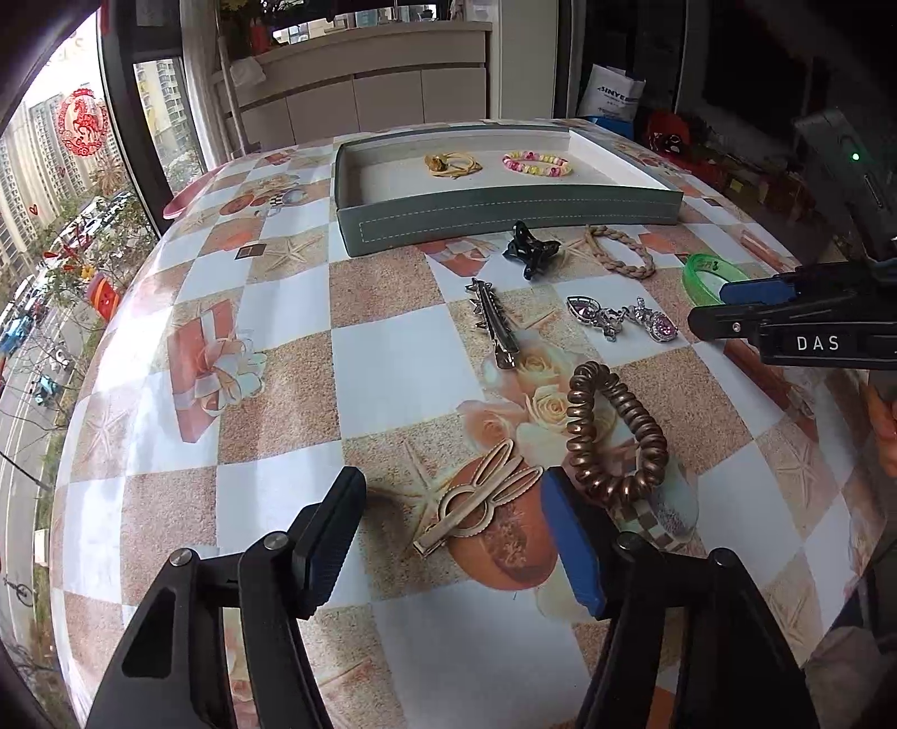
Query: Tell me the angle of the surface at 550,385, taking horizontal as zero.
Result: 0°
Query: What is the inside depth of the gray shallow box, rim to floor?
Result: 3 cm
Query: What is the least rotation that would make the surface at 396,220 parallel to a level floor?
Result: 88°
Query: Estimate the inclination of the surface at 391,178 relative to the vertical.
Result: 88°
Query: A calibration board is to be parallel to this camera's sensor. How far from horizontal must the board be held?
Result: 39°
